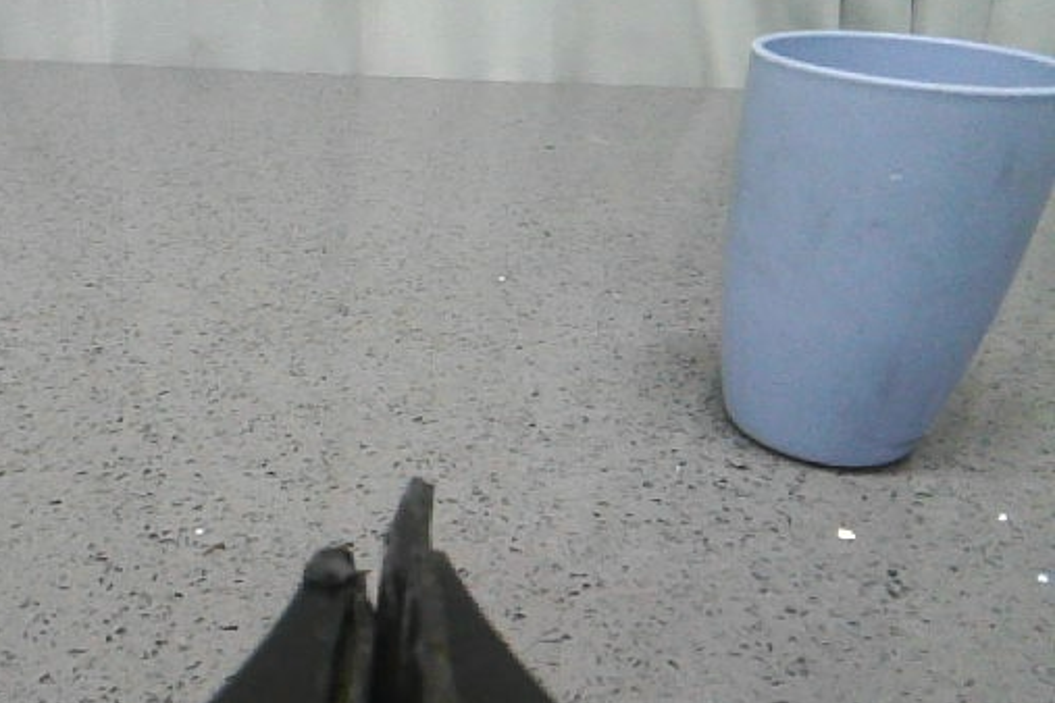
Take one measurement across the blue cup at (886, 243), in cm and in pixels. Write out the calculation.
Real size ≈ 11.9 cm
Opposite edges: (862, 464), (910, 36)
Apparent size = √((910 - 862)² + (464 - 36)²) = 431 px
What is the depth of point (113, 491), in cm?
26.1
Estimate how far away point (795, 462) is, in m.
0.286
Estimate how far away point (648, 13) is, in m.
0.730
